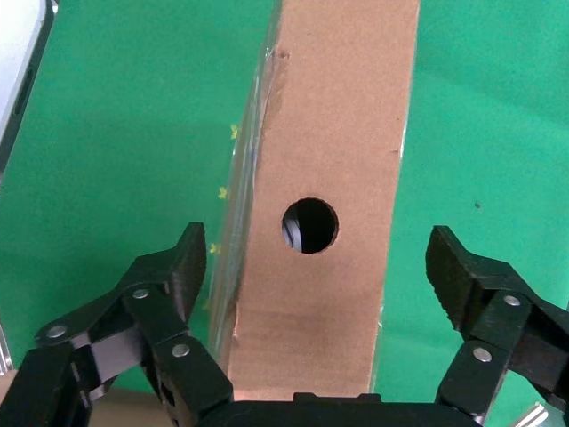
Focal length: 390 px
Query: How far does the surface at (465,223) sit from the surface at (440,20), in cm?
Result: approx. 22.4 centimeters
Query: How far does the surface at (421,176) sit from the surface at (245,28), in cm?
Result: approx. 23.7 centimeters
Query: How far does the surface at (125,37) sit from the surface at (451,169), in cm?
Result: approx. 35.6 centimeters
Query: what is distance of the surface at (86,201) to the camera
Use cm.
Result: approx. 36.3 centimeters
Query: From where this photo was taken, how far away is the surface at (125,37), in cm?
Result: approx. 37.1 centimeters
